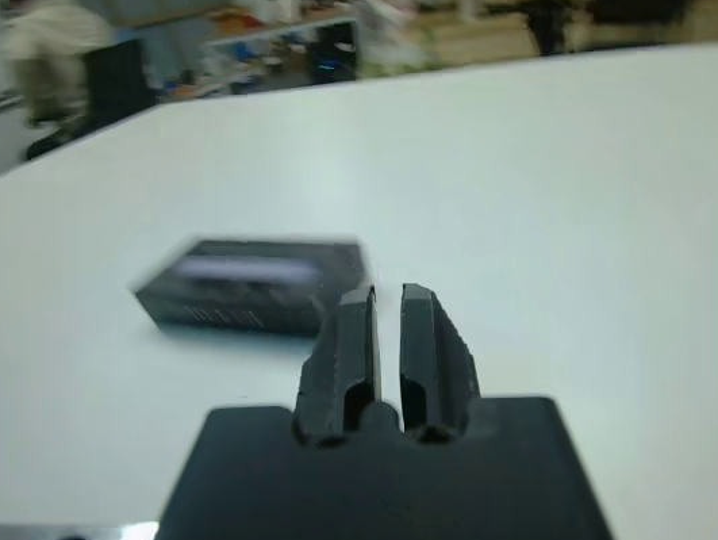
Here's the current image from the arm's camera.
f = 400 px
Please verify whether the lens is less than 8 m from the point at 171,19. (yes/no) Yes
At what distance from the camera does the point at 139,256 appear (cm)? 31.9 cm
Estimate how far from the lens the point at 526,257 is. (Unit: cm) 21.1 cm
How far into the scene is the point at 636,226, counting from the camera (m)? 0.213 m
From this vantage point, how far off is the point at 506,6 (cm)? 269.0 cm
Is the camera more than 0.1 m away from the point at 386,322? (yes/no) Yes
